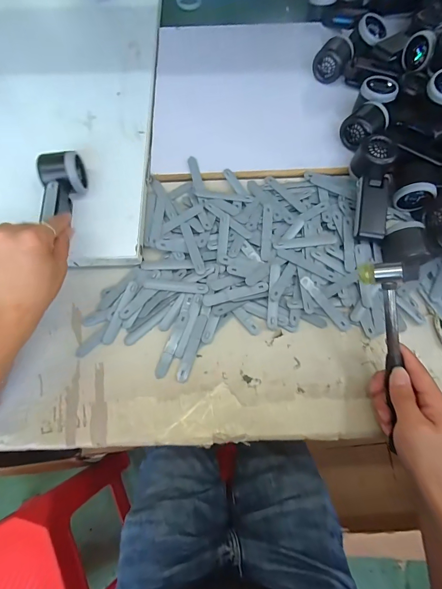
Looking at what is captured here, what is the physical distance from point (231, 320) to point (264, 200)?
0.208 metres

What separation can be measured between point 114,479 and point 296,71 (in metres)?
1.131

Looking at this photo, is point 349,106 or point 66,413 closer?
point 66,413

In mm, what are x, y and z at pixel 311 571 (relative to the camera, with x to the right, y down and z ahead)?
(127, 391, 424)

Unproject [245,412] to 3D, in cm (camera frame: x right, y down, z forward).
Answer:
(3.2, 15.4, 39.2)

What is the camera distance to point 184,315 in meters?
0.433

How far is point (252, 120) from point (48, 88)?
1.264ft

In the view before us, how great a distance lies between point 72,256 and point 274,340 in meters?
0.319

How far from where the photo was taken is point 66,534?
1.985ft

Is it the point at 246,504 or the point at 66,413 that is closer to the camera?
the point at 66,413

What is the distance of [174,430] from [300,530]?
0.911 ft

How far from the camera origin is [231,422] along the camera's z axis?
0.389 m

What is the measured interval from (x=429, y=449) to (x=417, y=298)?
0.691 ft

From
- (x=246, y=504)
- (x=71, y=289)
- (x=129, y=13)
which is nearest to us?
(x=71, y=289)

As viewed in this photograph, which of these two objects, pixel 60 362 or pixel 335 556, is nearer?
pixel 60 362

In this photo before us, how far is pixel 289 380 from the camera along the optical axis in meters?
0.405

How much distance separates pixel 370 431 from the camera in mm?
380

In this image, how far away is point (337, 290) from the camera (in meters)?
0.436

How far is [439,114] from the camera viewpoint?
0.451 metres

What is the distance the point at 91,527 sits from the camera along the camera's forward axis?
92.6 centimetres

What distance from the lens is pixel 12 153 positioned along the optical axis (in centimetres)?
53.2

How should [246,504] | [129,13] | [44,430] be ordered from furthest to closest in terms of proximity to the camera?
[129,13] → [246,504] → [44,430]

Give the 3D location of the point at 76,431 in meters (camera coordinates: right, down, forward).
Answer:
(-0.185, 0.175, 0.385)
